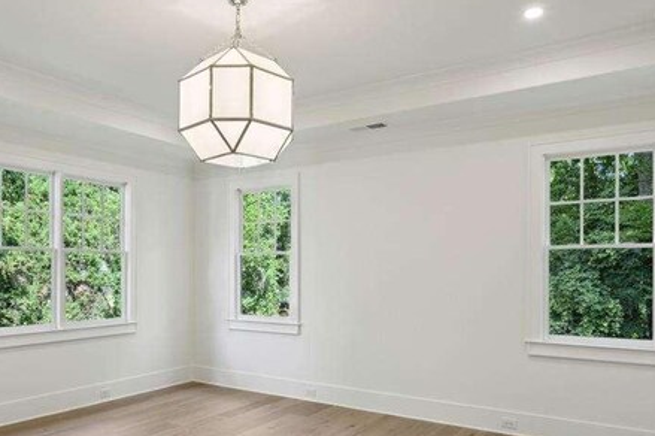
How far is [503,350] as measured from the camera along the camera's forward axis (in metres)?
4.76

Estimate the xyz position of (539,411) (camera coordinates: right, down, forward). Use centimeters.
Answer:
(174, 160, 457)

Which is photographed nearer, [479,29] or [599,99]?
[479,29]

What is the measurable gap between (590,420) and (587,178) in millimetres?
1928

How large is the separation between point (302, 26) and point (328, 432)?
322 cm

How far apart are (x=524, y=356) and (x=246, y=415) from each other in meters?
2.53

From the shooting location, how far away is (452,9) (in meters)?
3.52

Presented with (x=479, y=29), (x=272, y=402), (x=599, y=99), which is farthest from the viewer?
(x=272, y=402)

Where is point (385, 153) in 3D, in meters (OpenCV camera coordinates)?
(0.55, -0.62, 5.45)

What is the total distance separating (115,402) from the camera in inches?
211

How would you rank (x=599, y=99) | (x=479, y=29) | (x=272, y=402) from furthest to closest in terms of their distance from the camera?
(x=272, y=402)
(x=599, y=99)
(x=479, y=29)

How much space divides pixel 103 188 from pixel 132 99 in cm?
120

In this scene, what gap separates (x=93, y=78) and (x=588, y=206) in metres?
4.19

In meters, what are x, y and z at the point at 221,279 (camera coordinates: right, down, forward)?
(-1.27, 0.74, 6.39)

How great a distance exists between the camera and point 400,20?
3.63 meters

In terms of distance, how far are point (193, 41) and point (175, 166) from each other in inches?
110

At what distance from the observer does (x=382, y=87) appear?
479 centimetres

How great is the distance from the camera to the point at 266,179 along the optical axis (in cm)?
619

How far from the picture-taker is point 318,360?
5665mm

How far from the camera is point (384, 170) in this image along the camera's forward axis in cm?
545

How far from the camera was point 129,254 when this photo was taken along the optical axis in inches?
228

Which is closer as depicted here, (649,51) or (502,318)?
(649,51)
